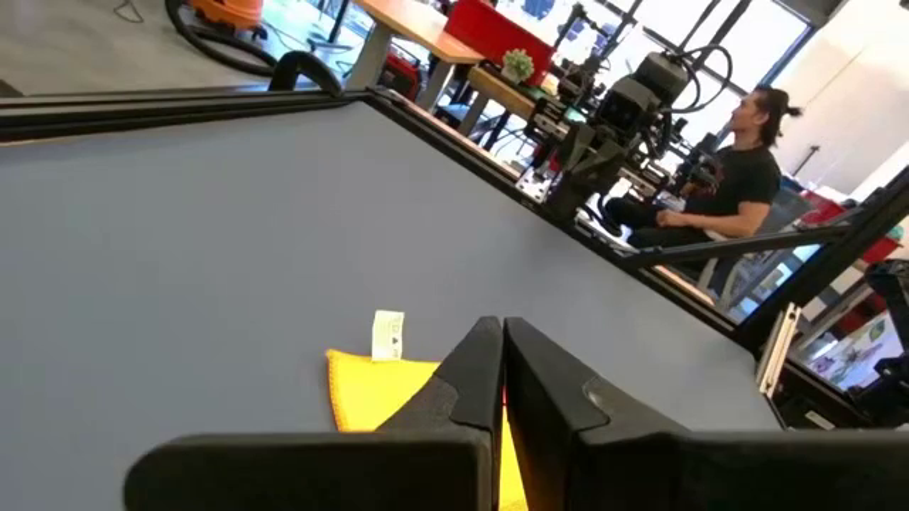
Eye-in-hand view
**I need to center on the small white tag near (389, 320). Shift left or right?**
left

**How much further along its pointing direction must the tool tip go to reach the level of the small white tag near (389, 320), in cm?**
17.8

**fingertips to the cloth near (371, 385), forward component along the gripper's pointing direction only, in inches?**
5.1

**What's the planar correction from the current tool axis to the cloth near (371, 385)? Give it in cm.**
left: 6.2; down: 10.6

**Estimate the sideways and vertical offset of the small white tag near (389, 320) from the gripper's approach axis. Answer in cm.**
left: 5.6; down: 8.8

